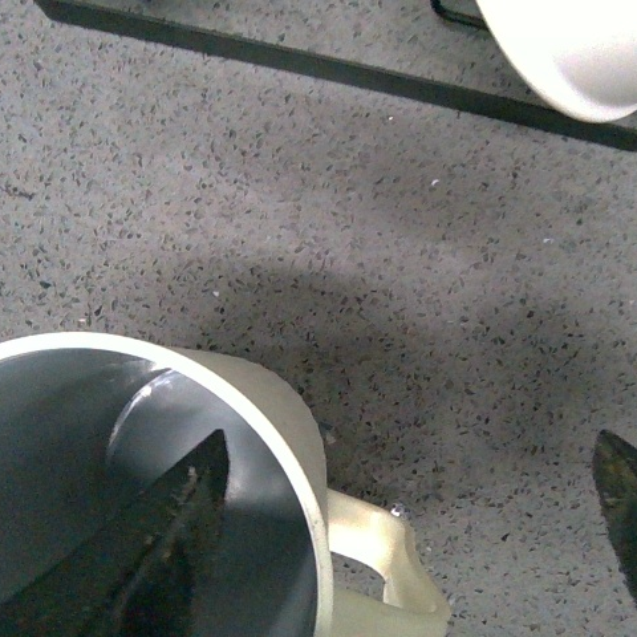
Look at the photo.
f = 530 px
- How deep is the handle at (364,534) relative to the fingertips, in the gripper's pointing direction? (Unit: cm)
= 1.9
